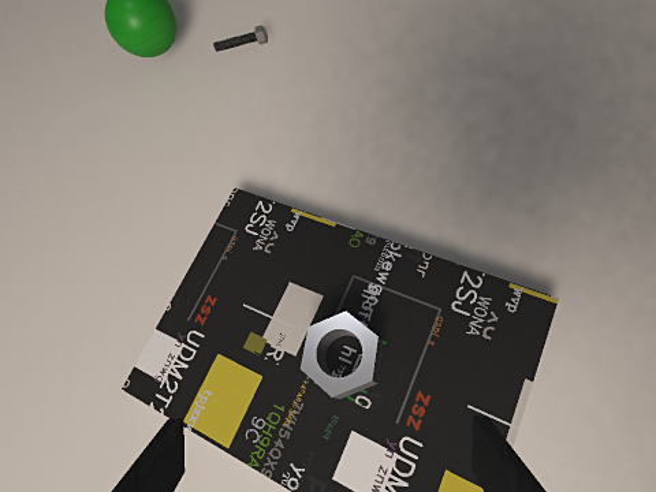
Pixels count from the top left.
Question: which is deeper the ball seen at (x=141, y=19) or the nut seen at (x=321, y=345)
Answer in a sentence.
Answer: That would be the ball.

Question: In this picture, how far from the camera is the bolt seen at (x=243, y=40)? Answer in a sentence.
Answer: It's 368 millimetres away.

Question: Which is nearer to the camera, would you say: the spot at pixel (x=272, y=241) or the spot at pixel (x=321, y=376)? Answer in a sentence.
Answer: That's the spot at pixel (x=321, y=376).

